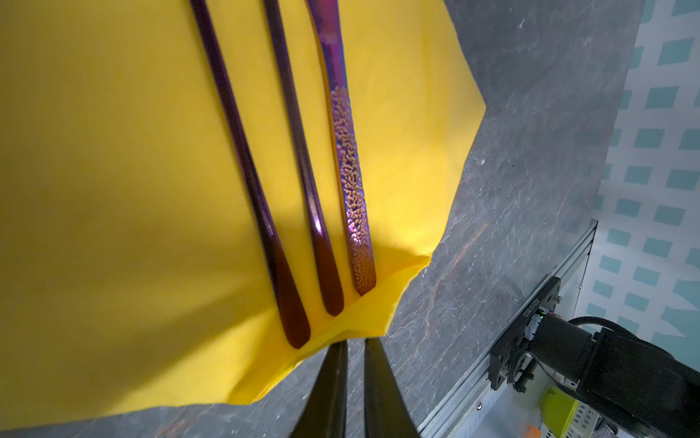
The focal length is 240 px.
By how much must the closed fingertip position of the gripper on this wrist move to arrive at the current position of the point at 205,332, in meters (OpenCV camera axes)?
(-0.057, -0.007, 0.001)

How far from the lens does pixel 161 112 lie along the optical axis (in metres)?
0.073

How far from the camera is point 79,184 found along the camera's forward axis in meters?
0.066

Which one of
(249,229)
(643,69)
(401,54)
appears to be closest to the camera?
(249,229)

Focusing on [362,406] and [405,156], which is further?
[362,406]

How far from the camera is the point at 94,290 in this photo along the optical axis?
0.240 ft

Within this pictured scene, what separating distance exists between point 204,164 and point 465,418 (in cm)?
37.4

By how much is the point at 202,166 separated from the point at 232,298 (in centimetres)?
4.9

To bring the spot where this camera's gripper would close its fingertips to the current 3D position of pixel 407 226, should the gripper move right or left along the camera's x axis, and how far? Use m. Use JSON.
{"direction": "right", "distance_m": 0.033}

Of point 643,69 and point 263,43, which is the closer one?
point 263,43

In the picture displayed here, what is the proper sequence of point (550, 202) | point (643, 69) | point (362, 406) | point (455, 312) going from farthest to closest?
point (643, 69), point (550, 202), point (455, 312), point (362, 406)

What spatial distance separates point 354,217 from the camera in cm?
12.2

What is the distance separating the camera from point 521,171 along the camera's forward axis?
0.767 ft

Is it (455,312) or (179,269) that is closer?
(179,269)

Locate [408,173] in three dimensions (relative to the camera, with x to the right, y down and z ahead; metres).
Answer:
(0.031, -0.020, 0.139)

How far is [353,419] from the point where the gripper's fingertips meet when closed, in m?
0.109

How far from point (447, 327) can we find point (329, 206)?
6.78 inches

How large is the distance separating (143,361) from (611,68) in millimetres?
538

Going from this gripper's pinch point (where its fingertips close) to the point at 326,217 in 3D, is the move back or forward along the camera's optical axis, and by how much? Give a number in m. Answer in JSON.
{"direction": "forward", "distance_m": 0.021}

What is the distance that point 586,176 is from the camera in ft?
1.242

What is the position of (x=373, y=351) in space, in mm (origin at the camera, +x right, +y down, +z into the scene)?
(6, 44, 82)

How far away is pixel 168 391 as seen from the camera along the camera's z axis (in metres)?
0.092

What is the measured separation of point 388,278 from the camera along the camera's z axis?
5.80 inches

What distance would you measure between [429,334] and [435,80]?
176mm

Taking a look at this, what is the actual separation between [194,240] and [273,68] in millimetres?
63

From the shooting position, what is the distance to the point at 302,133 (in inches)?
3.85

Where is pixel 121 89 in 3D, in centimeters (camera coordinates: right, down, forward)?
(-6.4, -3.1, 6.7)
